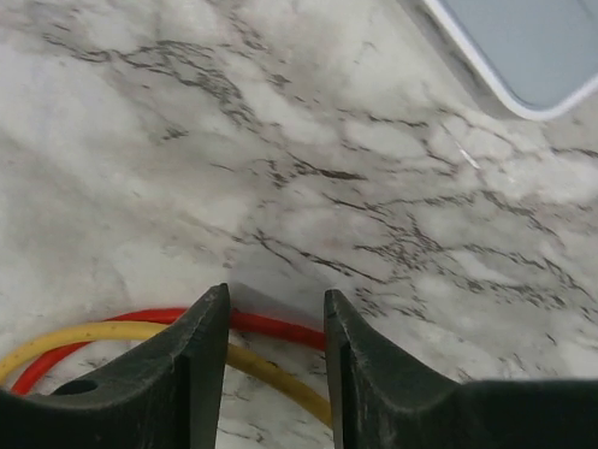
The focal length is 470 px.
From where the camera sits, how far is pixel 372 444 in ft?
0.220

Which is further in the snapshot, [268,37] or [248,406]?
[248,406]

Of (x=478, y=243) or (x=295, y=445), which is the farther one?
(x=295, y=445)

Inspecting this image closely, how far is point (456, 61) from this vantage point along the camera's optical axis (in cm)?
13.3

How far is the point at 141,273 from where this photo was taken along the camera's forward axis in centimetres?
15.6

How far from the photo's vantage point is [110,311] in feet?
0.526

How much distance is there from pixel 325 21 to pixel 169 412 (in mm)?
109

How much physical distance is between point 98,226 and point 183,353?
0.260 ft

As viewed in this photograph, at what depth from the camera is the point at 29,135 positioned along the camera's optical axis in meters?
0.150

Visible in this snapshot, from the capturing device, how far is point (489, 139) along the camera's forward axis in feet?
0.447

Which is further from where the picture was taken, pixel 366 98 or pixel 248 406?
pixel 248 406

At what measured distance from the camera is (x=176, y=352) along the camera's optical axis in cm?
9.3

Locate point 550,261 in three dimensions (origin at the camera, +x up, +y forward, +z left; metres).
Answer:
(-0.011, 0.142, -0.076)

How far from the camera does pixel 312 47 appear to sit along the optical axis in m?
0.136

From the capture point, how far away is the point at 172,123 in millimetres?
145

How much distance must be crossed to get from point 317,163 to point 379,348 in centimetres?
6.6

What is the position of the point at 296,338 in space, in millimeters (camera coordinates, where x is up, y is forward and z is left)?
(-37, 153, 1)

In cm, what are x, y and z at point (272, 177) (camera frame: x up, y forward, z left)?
(1.4, 14.5, 0.8)

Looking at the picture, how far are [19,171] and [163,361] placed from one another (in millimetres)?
102

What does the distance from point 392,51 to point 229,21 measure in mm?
48

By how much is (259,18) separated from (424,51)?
48mm
